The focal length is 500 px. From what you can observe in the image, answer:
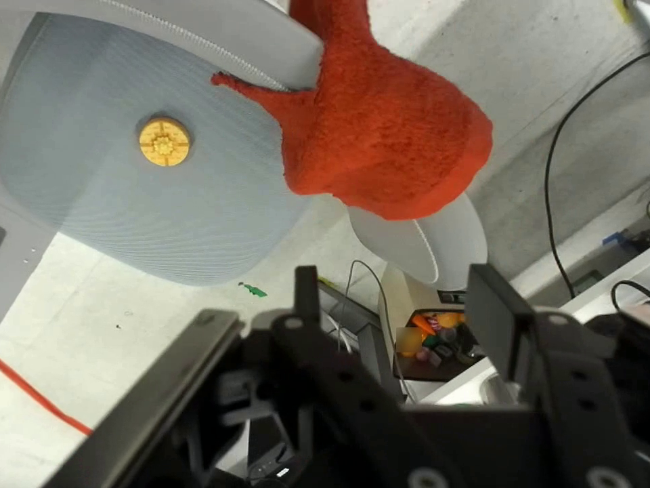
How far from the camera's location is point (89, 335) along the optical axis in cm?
158.1

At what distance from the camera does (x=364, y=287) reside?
153.0cm

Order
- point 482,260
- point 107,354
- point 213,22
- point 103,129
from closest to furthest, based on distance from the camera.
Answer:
1. point 213,22
2. point 482,260
3. point 103,129
4. point 107,354

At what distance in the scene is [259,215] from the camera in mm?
830

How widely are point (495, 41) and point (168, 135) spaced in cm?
77.2

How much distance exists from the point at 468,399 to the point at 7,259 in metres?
0.818

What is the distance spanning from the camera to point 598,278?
1507 millimetres

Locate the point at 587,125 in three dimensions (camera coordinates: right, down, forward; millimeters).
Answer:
(637, -289, 1225)

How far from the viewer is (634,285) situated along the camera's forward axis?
0.686 meters

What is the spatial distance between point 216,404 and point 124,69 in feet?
2.294

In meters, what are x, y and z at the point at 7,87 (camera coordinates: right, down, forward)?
(-0.445, -0.219, 0.683)

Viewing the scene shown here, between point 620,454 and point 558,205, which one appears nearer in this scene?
point 620,454

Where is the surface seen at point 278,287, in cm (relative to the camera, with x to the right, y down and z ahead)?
(-14.4, 13.5, 152.8)

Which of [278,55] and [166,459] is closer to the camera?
[166,459]

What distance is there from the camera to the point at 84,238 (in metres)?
0.844

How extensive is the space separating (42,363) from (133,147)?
1.226 meters

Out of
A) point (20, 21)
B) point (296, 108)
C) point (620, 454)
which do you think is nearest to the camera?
point (620, 454)

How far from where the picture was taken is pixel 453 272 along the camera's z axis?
0.373 metres

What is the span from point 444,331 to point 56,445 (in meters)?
1.578

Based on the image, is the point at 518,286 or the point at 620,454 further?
the point at 518,286

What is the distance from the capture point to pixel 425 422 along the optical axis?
0.090 m

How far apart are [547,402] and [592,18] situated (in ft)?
4.075

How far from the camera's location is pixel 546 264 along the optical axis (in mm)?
1467
